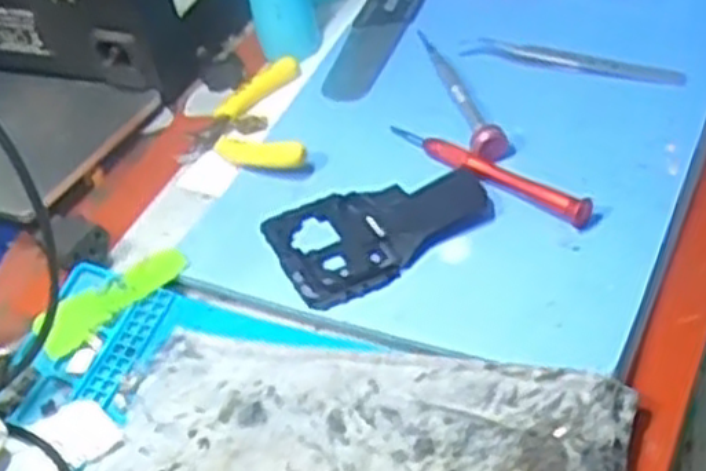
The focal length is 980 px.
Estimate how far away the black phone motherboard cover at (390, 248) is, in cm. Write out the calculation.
Edges: (283, 271), (486, 190)
Real span across the view: about 9.9 cm
Apparent span = sqrt((486 - 283)^2 + (271 - 190)^2) = 219 px
Depth = focal length * real span / apparent span = 980 * 9.9 / 219 = 44.3 cm
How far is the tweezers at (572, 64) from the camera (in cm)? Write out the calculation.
Edges: (466, 47), (686, 79)
Real span across the view: about 11.5 cm
Apparent span = sqrt((686 - 466)^2 + (79 - 47)^2) = 222 px
Depth = focal length * real span / apparent span = 980 * 11.5 / 222 = 50.8 cm
